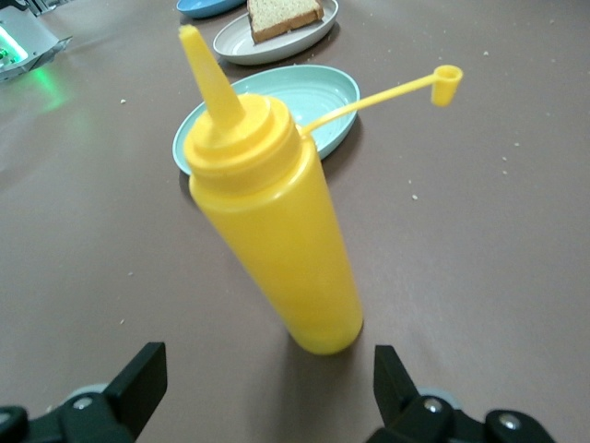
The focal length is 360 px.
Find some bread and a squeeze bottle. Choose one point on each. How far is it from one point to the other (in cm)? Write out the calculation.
Bread: pixel (273, 17), depth ≈ 55.6 cm
Squeeze bottle: pixel (256, 182), depth ≈ 10.9 cm
Difference in the image plane ≈ 31.0 cm
Depth difference = 55.6 − 10.9 = 44.7 cm
Distance = √(difference in the image plane² + depth difference²) = √(31.0² + 44.7²) = 54.4 cm
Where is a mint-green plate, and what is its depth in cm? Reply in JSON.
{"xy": [312, 89], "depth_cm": 40.6}
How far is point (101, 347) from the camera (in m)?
0.26
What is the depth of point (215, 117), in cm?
10.7
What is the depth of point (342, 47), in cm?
48.3
